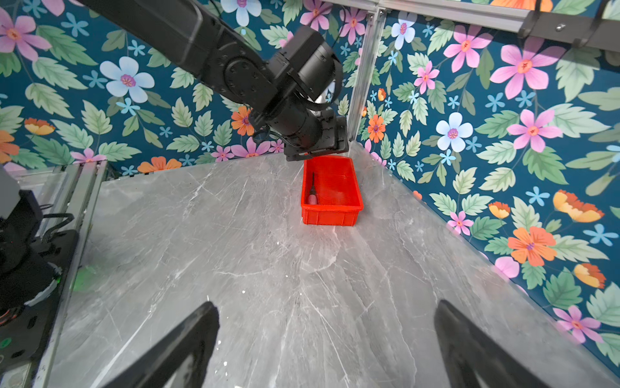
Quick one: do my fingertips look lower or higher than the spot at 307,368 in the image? Higher.
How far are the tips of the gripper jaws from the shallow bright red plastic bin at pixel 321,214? Roughly 376 mm.
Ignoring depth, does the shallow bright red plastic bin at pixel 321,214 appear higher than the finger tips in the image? Yes.
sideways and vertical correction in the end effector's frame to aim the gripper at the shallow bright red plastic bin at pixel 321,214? 7 mm right / 165 mm down.
